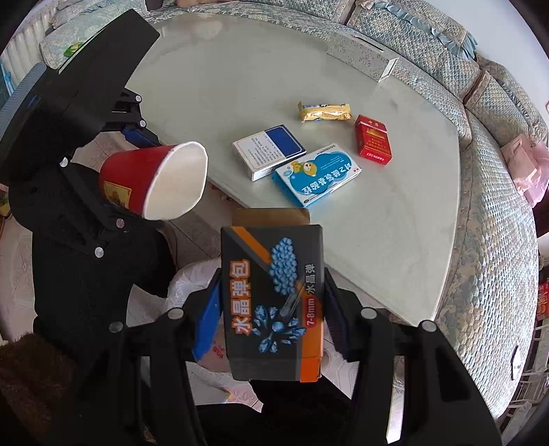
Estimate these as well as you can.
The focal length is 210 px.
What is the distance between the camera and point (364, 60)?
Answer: 42.9 cm
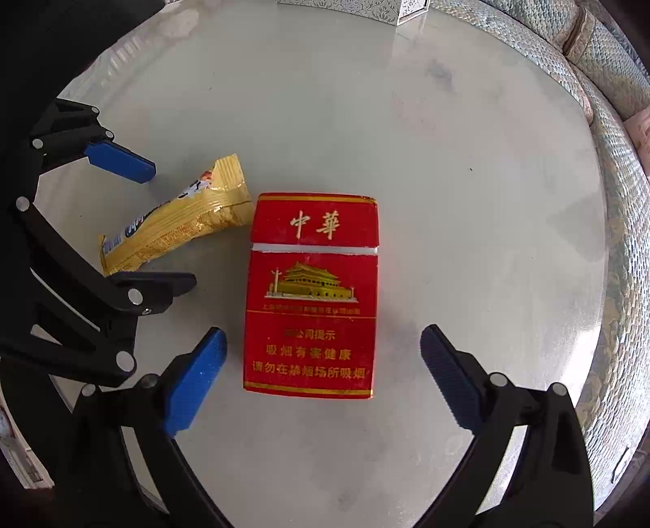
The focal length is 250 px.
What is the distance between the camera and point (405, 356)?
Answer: 11.8 cm
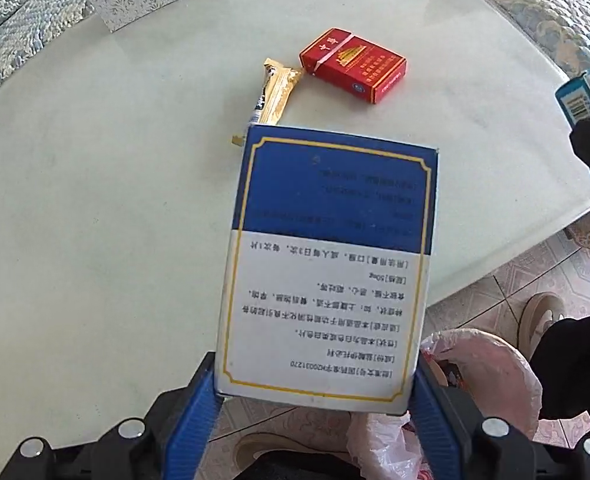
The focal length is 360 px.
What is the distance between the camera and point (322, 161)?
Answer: 10.5 cm
